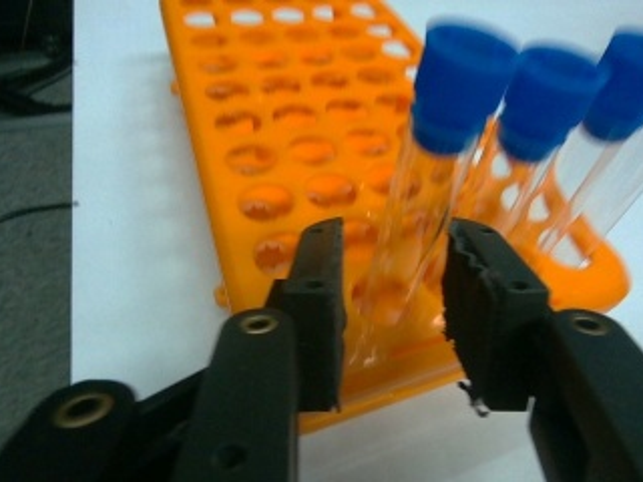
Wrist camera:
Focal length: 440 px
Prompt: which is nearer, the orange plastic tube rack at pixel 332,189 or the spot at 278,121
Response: The orange plastic tube rack at pixel 332,189.

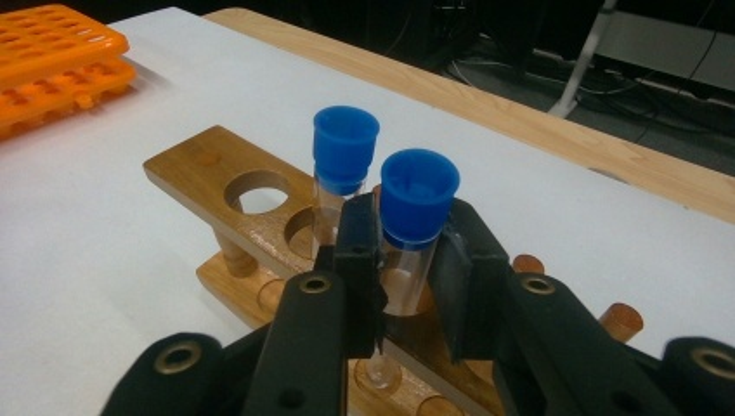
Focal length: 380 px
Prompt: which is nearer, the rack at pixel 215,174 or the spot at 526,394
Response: The spot at 526,394.

